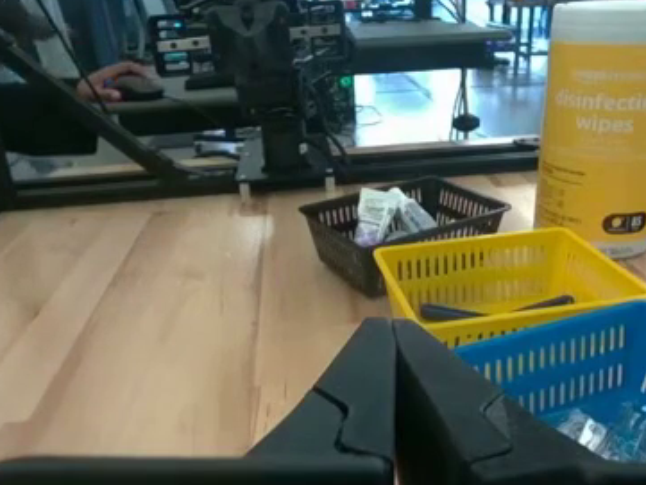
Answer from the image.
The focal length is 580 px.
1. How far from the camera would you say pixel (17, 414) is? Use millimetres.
371 mm
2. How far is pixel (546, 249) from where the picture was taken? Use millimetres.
438 mm
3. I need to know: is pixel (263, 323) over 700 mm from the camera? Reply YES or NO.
NO
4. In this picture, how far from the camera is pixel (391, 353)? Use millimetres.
88 mm
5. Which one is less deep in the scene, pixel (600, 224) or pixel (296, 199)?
pixel (600, 224)
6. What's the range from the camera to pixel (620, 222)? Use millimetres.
492 mm
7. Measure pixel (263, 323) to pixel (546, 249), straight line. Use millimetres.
224 mm
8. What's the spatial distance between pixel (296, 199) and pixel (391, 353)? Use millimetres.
620 mm
